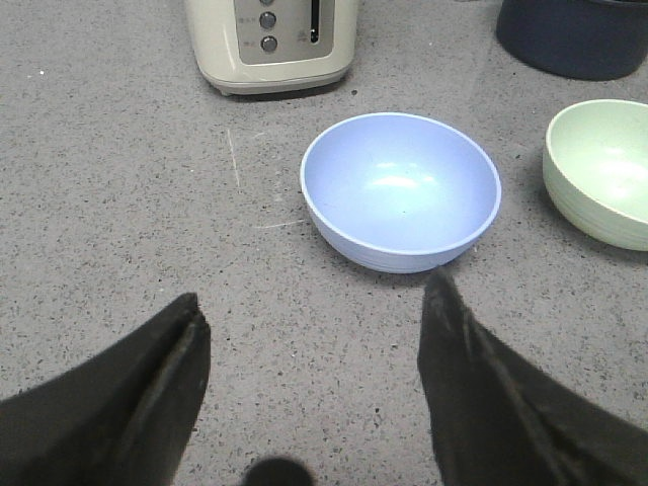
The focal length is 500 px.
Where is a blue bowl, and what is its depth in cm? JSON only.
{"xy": [401, 191], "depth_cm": 38.8}
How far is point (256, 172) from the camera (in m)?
0.411
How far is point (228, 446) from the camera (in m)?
0.273
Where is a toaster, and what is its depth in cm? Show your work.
Pixel: (255, 46)
Edge pixels: (193, 47), (353, 47)
Size in the image = 353 - 193 = 160 px
True size ≈ 14.3 cm
Distance from the camera = focal length × true size / size in the image = 500 × 14.3 / 160 = 44.7 cm
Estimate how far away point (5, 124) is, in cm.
44.2
